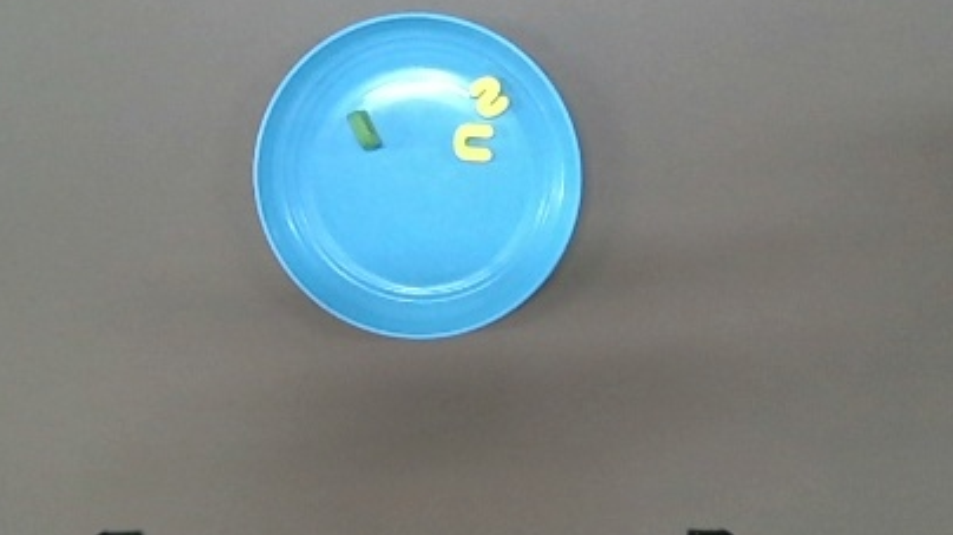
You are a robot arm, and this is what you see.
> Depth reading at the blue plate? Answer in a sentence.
Seen from the camera, the blue plate lies at a depth of 57.0 cm.
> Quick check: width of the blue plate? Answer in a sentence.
Width-wise, the blue plate comes in at 19.6 cm.
